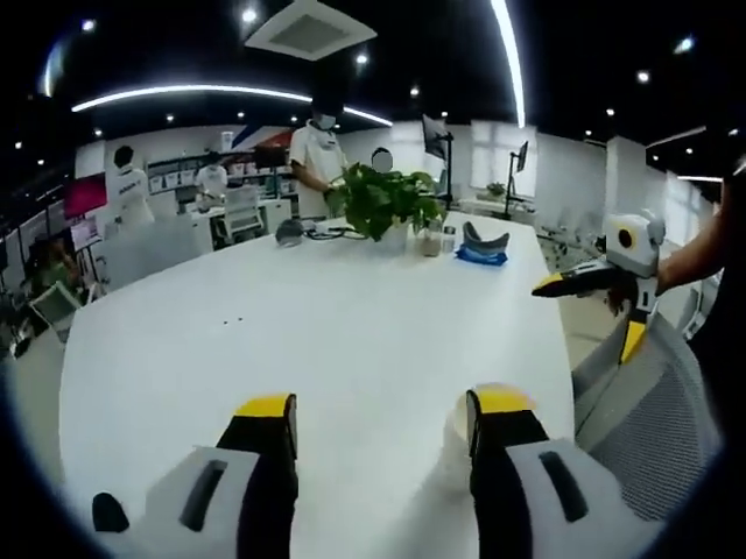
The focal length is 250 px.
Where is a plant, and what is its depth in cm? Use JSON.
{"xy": [377, 200], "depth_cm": 70.3}
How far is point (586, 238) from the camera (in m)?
2.889
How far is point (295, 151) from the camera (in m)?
1.459
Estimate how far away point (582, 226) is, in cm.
310.5
